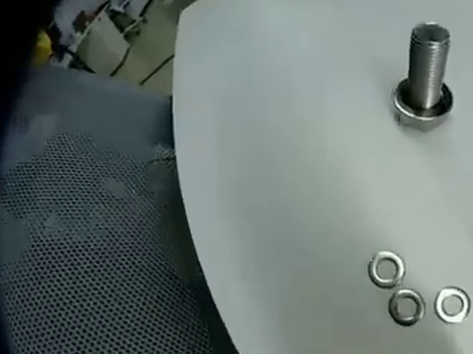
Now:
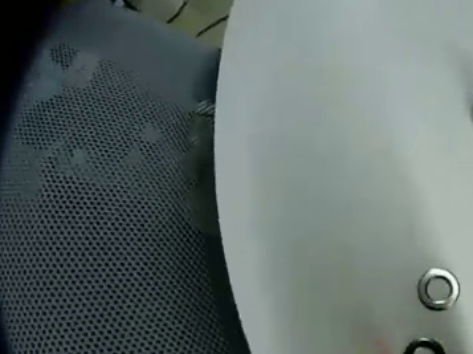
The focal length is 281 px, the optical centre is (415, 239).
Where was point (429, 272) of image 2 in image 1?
[377, 256]
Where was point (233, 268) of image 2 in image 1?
[213, 287]
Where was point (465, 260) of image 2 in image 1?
[407, 239]
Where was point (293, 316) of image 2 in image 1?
[269, 316]
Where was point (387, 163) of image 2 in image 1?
[325, 171]
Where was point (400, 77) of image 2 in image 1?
[327, 95]
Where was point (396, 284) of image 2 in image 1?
[349, 271]
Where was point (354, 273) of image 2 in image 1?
[313, 269]
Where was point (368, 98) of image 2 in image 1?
[303, 119]
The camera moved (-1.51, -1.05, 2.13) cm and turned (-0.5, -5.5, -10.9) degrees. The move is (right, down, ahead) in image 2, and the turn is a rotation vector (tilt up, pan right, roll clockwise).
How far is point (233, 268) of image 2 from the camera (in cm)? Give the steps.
Match in image 1: (213, 287)
Lens distortion: too large to triangulate
Estimated depth ≈ 13.1 cm
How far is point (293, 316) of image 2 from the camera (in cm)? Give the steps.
Match in image 1: (269, 316)
Lens distortion: too large to triangulate
Estimated depth ≈ 12.7 cm
